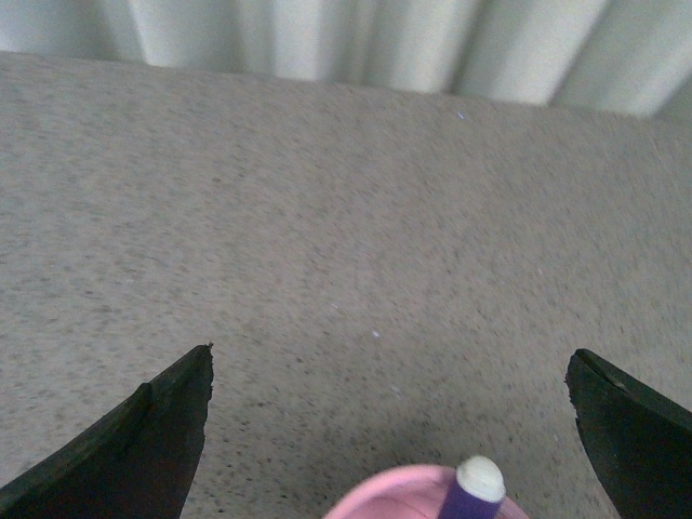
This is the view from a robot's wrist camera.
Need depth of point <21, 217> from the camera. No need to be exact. Approximately 30 cm.
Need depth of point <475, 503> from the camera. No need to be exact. Approximately 15 cm.
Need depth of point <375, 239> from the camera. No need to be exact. Approximately 33 cm.
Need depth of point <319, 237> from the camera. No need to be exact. Approximately 33 cm.
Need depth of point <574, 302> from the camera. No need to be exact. Approximately 31 cm.
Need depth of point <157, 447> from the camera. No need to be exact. Approximately 7 cm.
